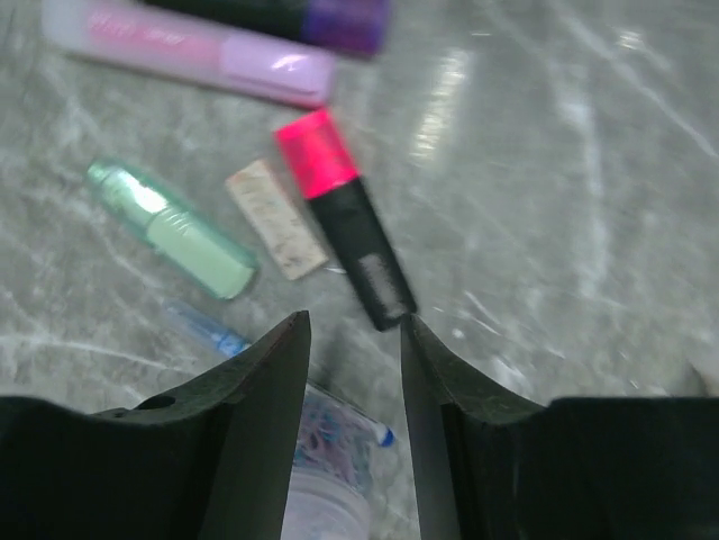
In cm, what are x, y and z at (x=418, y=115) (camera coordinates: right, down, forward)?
(2.3, -7.0, 20.3)

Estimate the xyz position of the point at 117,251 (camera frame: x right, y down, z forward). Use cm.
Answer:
(-12.1, -0.8, 21.1)

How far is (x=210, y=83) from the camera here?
0.189 m

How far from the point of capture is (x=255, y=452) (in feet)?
0.274

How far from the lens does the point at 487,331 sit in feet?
0.754

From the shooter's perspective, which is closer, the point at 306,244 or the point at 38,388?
the point at 306,244

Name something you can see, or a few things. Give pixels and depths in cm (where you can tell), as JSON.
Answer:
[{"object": "blue pen", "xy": [208, 326], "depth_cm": 22.1}, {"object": "red-and-black marker", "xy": [343, 219], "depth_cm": 19.7}, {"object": "pink highlighter", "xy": [192, 51], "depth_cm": 17.9}, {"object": "purple highlighter", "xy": [331, 17]}, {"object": "clear tape roll", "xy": [331, 478]}]

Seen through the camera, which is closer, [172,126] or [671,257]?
[172,126]

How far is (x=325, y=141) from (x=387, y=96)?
39mm

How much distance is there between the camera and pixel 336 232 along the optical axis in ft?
0.654

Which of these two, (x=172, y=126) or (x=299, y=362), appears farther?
(x=172, y=126)

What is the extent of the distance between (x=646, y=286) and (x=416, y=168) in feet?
0.448

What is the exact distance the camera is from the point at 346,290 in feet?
0.725

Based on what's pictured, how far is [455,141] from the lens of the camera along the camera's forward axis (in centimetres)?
20.7

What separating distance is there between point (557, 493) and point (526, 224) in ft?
0.655

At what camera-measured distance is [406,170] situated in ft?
0.685

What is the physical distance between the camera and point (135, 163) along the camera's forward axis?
0.202 m

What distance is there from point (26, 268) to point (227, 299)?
96 mm
